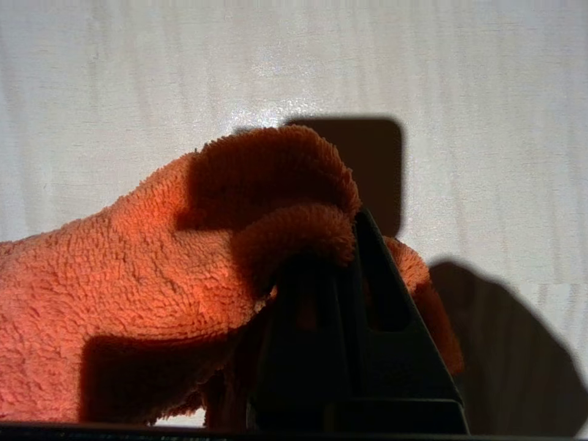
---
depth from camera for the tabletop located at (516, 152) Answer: about 15.4 centimetres
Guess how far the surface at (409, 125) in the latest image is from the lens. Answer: about 15.2 centimetres
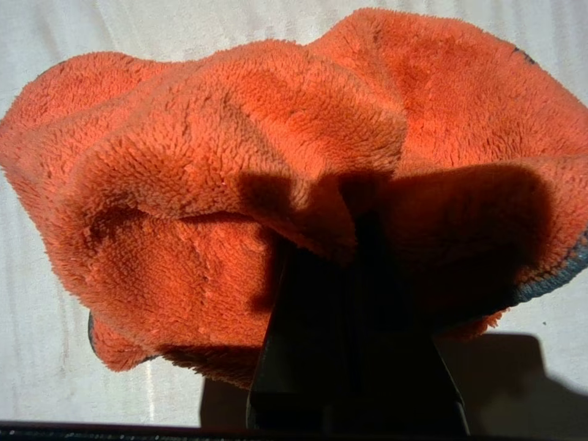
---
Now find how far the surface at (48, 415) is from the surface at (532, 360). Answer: about 18.3 centimetres
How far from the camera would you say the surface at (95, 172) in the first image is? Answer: about 15.2 centimetres
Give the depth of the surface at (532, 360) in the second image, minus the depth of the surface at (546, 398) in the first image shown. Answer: -2.4 centimetres
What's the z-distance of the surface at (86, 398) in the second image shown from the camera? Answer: about 15.3 centimetres
